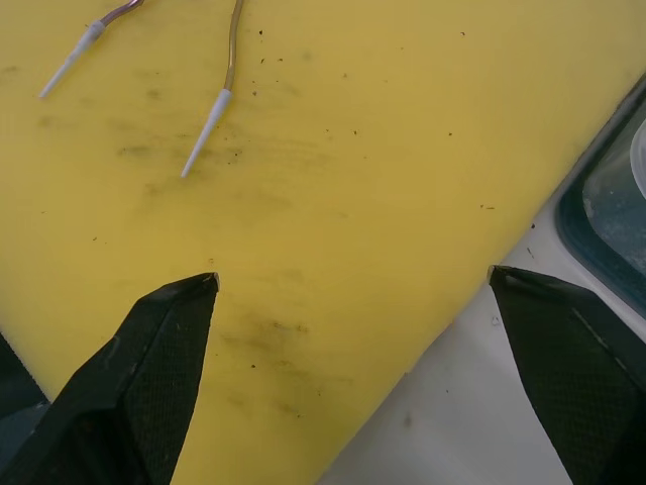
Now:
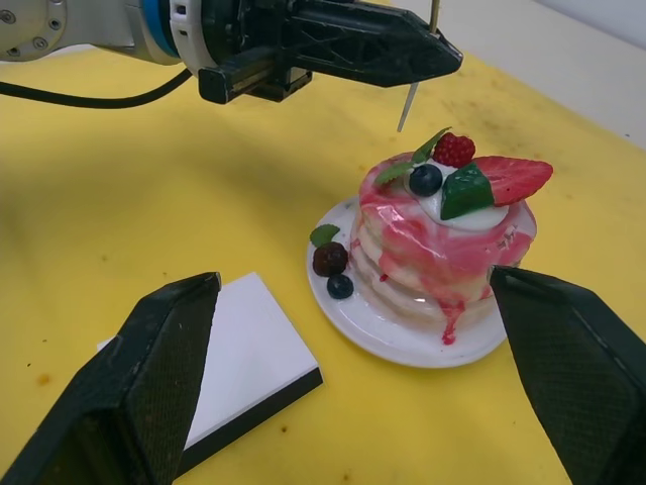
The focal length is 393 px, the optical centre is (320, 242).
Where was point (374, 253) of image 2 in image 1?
out of view
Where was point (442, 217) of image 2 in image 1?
out of view
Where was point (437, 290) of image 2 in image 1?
out of view
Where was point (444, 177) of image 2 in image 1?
out of view
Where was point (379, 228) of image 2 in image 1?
out of view
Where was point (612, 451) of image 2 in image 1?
on the gripper
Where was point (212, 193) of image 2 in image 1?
out of view
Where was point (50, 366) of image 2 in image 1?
out of view
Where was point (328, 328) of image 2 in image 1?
out of view
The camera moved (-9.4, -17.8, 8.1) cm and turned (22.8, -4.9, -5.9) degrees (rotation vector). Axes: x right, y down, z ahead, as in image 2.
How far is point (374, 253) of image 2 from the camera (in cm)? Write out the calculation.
Same point in image 1: out of view, so can't triangulate
Depth: about 18.7 cm
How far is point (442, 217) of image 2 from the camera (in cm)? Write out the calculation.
Same point in image 1: out of view, so can't triangulate
Depth: about 16.7 cm
